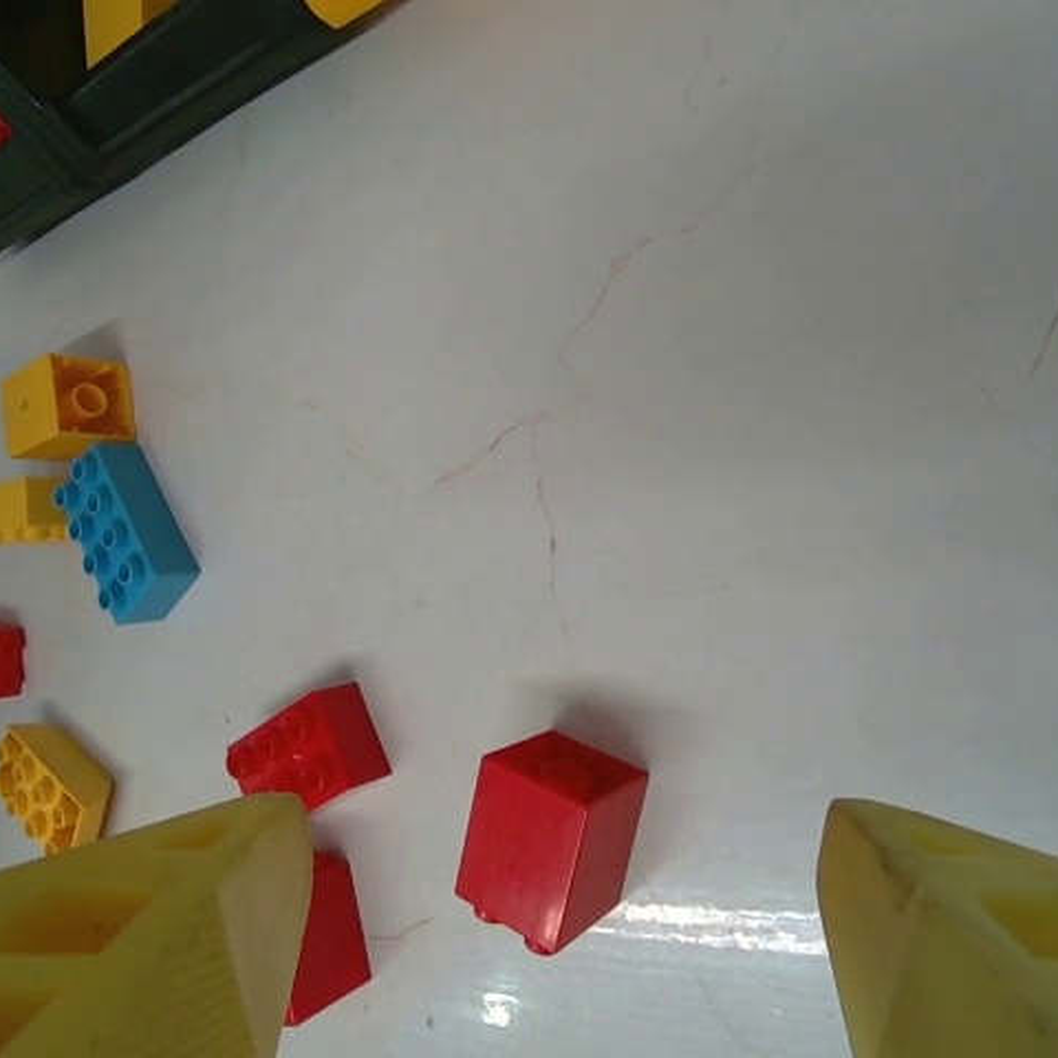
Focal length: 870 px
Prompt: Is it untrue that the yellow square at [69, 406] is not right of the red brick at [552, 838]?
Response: no

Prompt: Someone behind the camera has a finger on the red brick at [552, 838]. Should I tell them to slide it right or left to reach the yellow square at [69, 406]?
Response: left

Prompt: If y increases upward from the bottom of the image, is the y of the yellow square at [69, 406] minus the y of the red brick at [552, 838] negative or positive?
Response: positive

